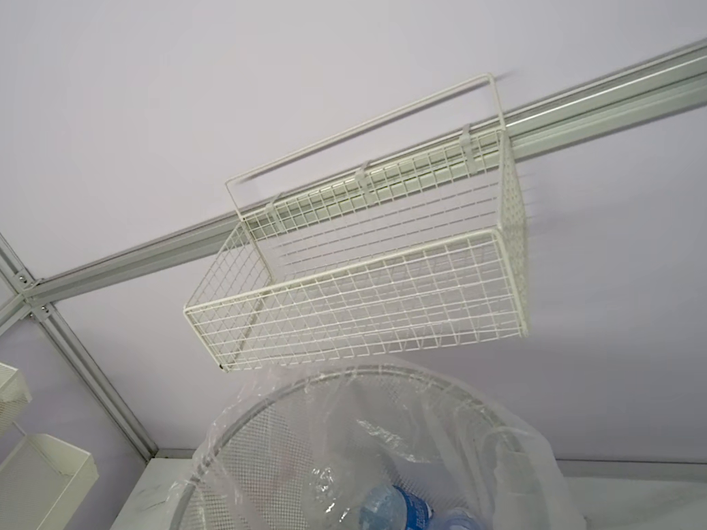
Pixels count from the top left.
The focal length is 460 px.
Seen from the camera, the surface at (31, 67) lies at a depth of 488 mm.
The camera is separated from the surface at (214, 516) by 362 mm.
The distance from the camera to the surface at (485, 122) is 439 mm.
The surface at (347, 511) lies at roughly 445 mm from the camera.
The estimated distance from the surface at (572, 317) to the surface at (214, 516) is 397 mm.
The picture puts the surface at (140, 522) at a depth of 712 mm.
From the viewpoint of this photo, the surface at (568, 180) is 463 mm away.
